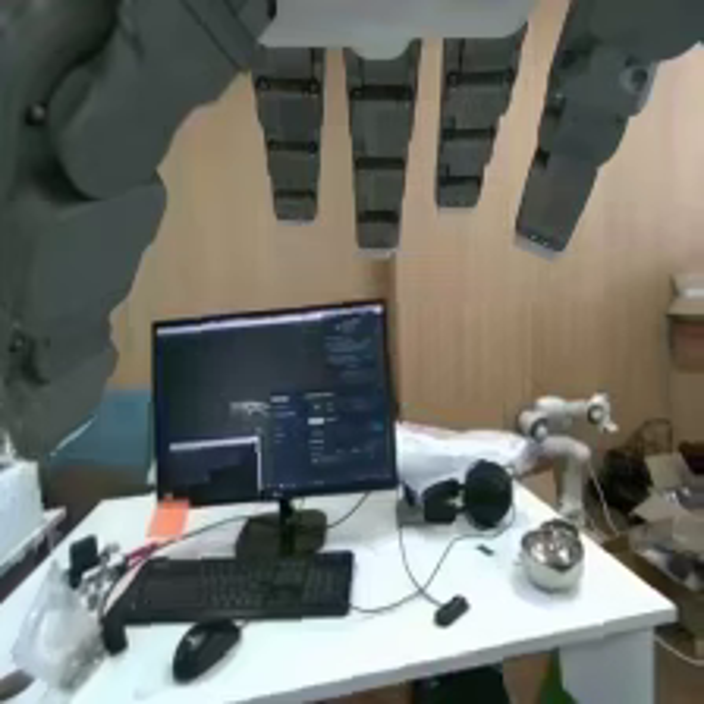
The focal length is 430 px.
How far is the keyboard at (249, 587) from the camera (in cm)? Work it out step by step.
True span ≈ 42.7 cm
Edges: (123, 594), (349, 583)
Apparent span = √((349 - 123)² + (594 - 583)²) = 226 px
Distance = focal length × true span / apparent span = 430 × 42.7 / 226 = 81.2 cm
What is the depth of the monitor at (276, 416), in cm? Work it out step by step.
True span ≈ 53.5 cm
Edges: (155, 428), (393, 405)
Apparent span = √((393 - 155)² + (428 - 405)²) = 239 px
Distance = focal length × true span / apparent span = 430 × 53.5 / 239 = 96.3 cm
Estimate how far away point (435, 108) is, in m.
2.465
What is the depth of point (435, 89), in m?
2.461
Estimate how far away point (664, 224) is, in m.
2.836
